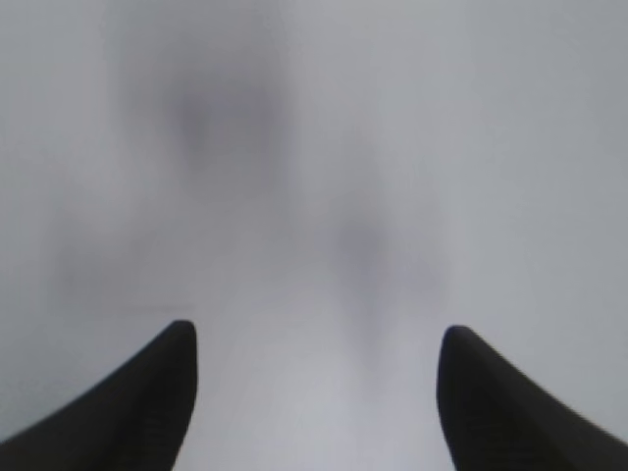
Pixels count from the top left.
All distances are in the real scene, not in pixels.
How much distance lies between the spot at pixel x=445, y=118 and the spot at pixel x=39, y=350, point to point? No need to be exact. About 8 inches.
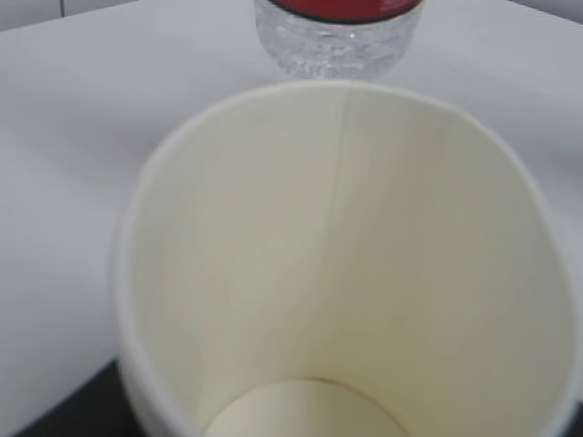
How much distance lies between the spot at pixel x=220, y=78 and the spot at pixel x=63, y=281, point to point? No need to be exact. About 7 inches.
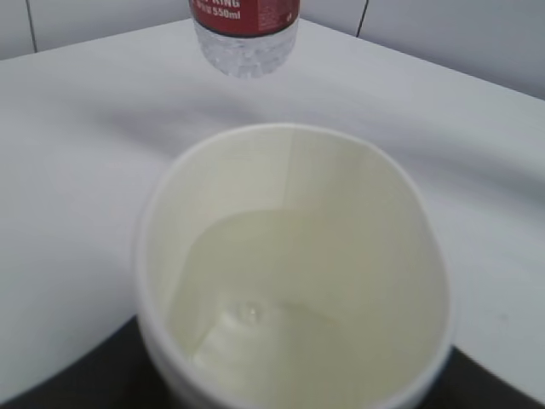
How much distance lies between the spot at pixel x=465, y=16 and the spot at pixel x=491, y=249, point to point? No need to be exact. About 15 inches.
